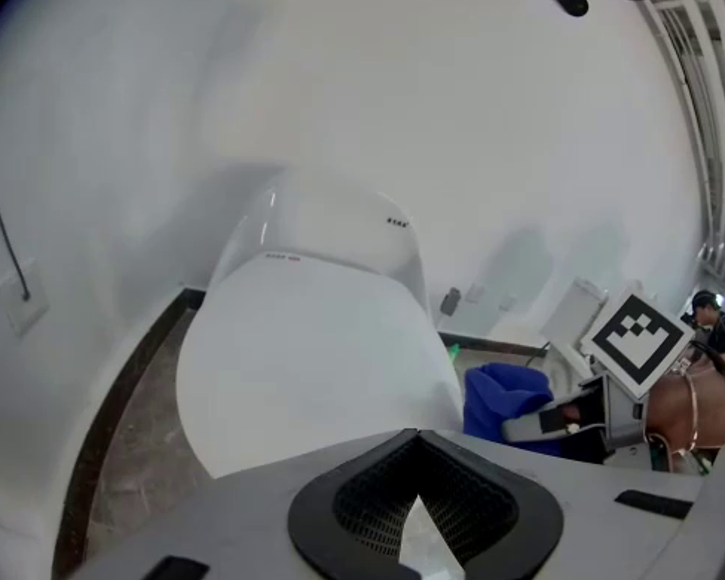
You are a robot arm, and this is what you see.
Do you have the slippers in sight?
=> no
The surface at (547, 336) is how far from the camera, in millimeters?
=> approx. 837 mm
